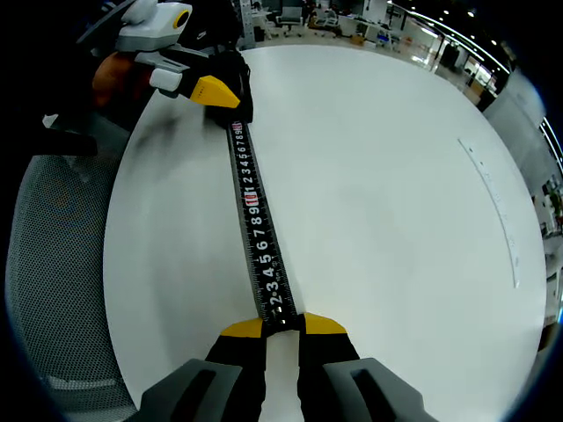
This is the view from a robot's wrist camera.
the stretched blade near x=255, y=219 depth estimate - 0.132 m.
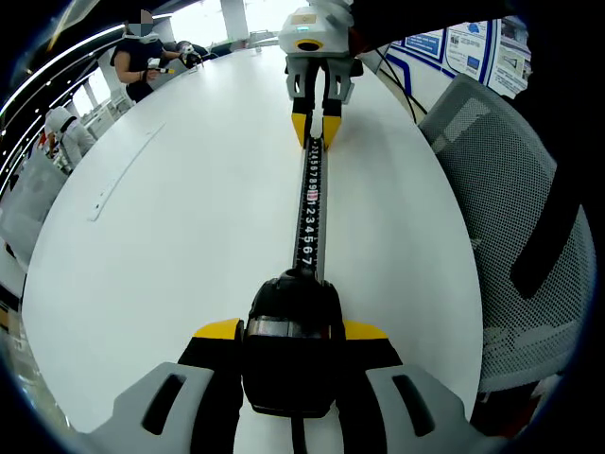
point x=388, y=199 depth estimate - 0.213 m.
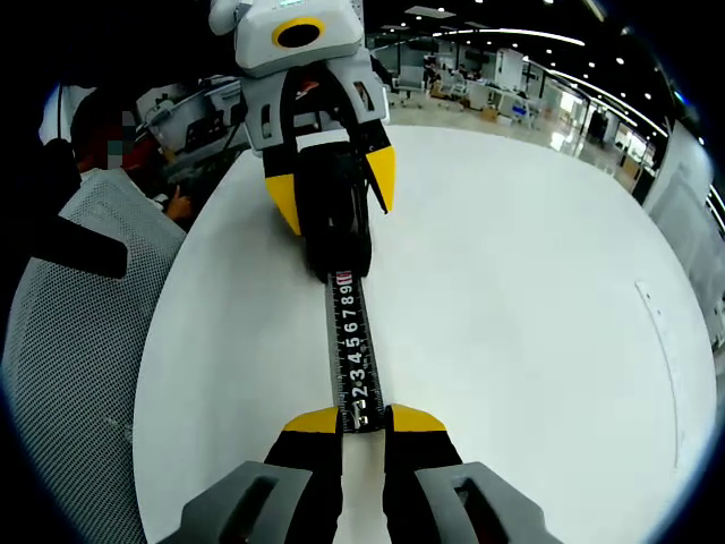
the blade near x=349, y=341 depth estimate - 0.141 m.
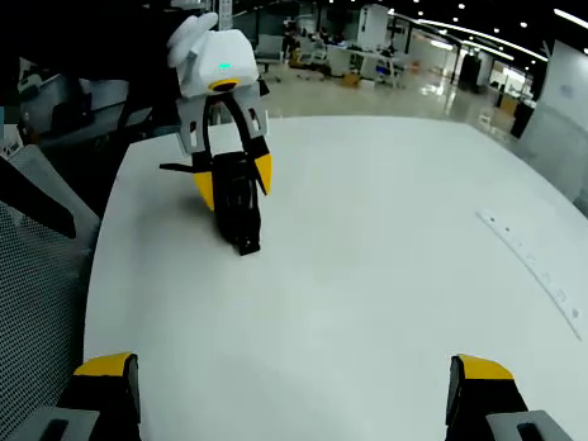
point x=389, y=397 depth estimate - 0.177 m.
